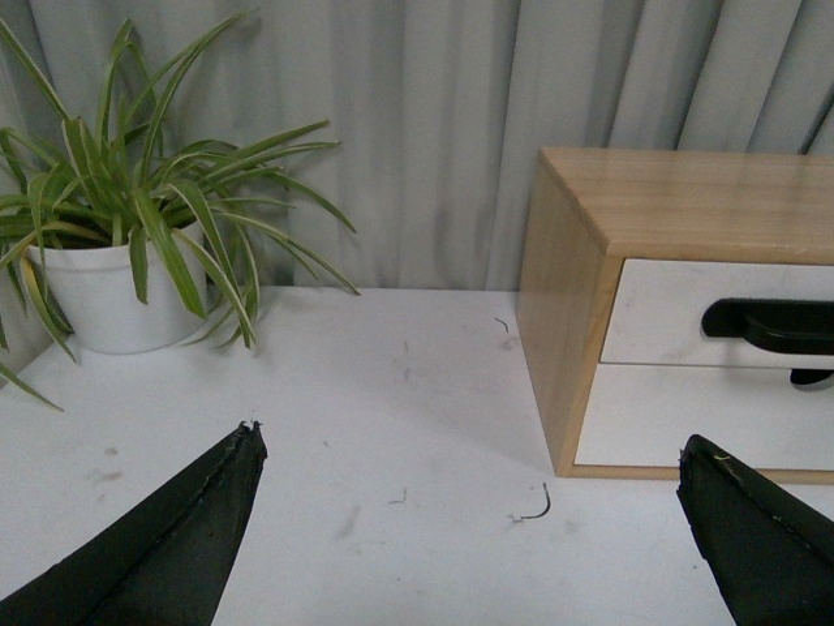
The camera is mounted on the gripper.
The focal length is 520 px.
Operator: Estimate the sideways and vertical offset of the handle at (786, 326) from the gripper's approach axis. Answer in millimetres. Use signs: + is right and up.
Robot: [+232, -102]
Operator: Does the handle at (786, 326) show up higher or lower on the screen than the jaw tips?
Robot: higher
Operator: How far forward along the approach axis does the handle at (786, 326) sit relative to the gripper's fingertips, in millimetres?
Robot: 211
